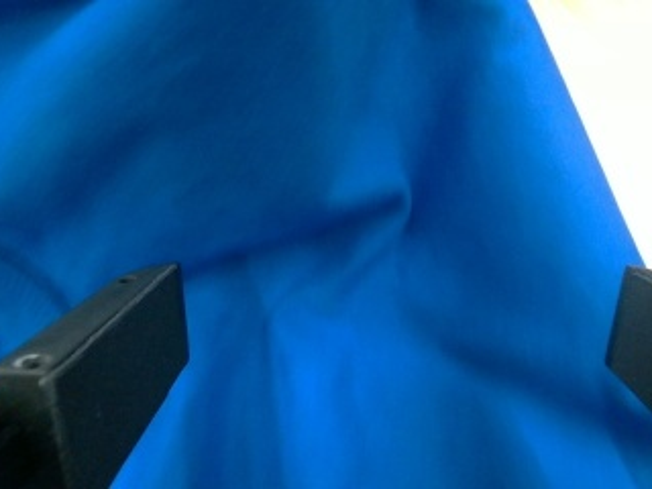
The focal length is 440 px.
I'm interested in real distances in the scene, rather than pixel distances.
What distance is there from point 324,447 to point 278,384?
1.8 centimetres

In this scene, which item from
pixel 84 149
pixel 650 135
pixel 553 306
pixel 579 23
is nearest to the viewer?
pixel 553 306

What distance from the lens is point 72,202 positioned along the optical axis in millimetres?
122

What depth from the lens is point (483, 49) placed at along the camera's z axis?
0.120 meters

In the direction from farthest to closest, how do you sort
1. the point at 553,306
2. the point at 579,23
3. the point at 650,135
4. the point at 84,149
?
the point at 579,23 > the point at 650,135 > the point at 84,149 > the point at 553,306

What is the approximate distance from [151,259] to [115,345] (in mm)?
62

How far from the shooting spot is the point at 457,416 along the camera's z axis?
0.096m

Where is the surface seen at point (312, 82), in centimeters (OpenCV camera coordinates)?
(-0.4, -4.7, 12.8)

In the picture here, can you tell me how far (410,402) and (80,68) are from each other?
0.121 meters

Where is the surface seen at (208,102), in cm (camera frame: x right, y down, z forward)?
(-3.3, -4.0, 12.6)

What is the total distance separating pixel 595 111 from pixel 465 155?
108 millimetres

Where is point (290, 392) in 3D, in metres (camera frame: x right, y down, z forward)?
(-0.008, 0.034, 0.103)

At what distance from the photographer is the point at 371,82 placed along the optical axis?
130 millimetres

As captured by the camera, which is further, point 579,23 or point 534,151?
point 579,23

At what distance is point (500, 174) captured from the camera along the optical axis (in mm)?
108

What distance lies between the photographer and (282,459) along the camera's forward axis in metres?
0.096

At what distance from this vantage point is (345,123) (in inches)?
5.04

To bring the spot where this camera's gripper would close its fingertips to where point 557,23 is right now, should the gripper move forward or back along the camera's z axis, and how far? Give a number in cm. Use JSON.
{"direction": "forward", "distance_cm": 10.7}

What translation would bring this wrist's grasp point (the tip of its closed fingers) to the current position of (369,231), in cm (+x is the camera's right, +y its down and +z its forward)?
(-0.3, -1.0, 1.4)

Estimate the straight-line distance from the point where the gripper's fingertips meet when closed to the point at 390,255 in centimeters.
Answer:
1.0

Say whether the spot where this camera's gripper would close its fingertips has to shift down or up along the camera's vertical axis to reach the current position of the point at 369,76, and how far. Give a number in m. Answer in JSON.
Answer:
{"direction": "up", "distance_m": 0.056}

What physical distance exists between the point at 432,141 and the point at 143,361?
92 mm

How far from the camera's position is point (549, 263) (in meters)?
0.098

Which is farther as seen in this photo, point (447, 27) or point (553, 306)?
point (447, 27)

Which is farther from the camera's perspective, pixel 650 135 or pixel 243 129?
pixel 650 135

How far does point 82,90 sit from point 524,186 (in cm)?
11.7

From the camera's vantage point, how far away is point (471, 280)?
106mm
